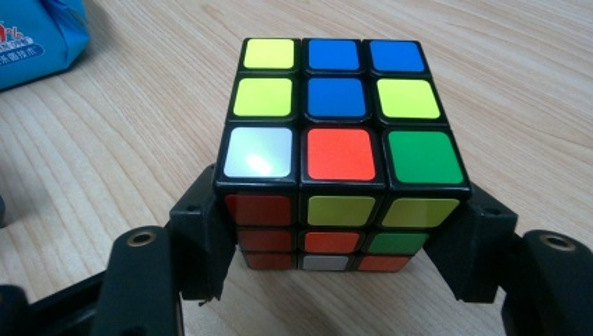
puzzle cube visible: yes
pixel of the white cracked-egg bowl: not in the image
